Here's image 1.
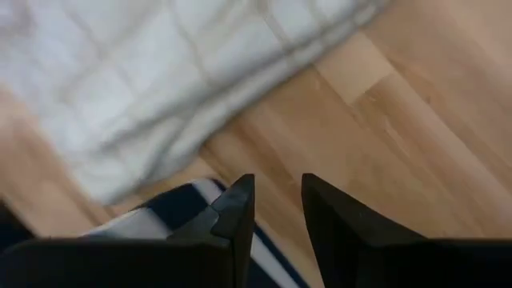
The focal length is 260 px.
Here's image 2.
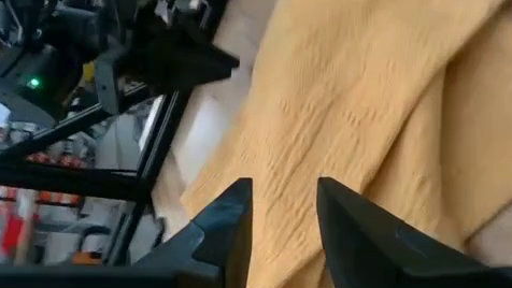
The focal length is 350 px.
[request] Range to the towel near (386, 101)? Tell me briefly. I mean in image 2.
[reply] 20.7 cm, roughly.
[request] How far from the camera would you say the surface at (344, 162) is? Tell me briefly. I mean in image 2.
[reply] Roughly 22.0 cm.
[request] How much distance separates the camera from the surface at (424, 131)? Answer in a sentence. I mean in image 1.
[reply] It's roughly 19.3 cm from the lens.
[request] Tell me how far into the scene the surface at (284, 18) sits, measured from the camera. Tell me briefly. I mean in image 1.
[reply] Approximately 18.7 cm.
